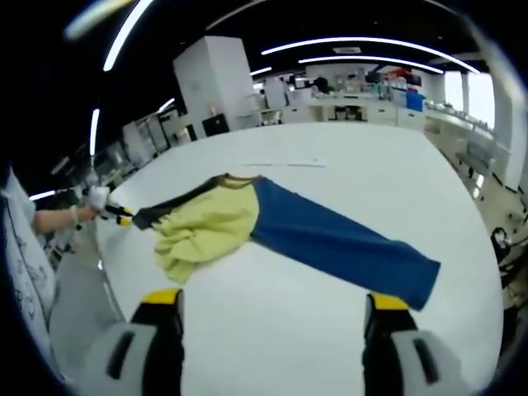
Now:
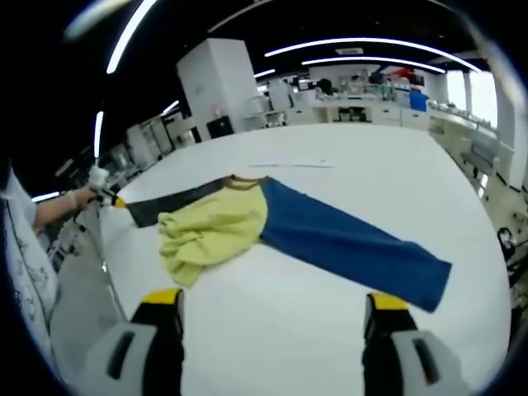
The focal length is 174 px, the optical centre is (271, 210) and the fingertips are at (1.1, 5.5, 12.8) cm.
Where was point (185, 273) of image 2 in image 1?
[179, 270]
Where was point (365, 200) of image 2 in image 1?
[355, 200]
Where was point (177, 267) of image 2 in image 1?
[171, 265]
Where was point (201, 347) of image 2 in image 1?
[198, 345]
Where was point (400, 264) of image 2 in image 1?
[389, 263]
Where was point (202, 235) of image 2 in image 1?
[195, 233]
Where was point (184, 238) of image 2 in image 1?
[178, 235]
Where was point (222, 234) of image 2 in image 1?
[214, 232]
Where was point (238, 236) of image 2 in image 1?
[230, 234]
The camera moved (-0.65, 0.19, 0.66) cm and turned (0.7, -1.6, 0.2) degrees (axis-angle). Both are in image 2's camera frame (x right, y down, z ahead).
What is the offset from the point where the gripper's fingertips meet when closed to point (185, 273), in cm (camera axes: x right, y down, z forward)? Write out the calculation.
Match in image 1: (179, 270)
Lens distortion: too large to triangulate
Estimated depth: about 26.6 cm
Right of the camera: about -15.2 cm
Down from the camera: about 11.1 cm
From the fingertips = (right, down, depth) - fingertips = (-15.2, 11.1, 26.6) - (1.1, 5.5, 12.8) = (-16.3, 5.6, 13.8) cm
If I closed now, would that point be between the fingertips? no
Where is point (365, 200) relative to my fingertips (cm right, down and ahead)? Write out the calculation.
Match in image 1: (355, 200)
Lens distortion: small
Without the rotation = (355, 200) rotated by (-0.7, 1.6, -0.2) degrees = (361, 202)
Parallax in x = 361 - 365 = -4 px, too small to triangulate
Estimated depth: about 30.4 cm
Right of the camera: about 18.3 cm
Down from the camera: about -1.9 cm
From the fingertips = (right, down, depth) - fingertips = (18.3, -1.9, 30.4) - (1.1, 5.5, 12.8) = (17.2, -7.4, 17.6) cm
If I closed now, would that point be between the fingertips? no
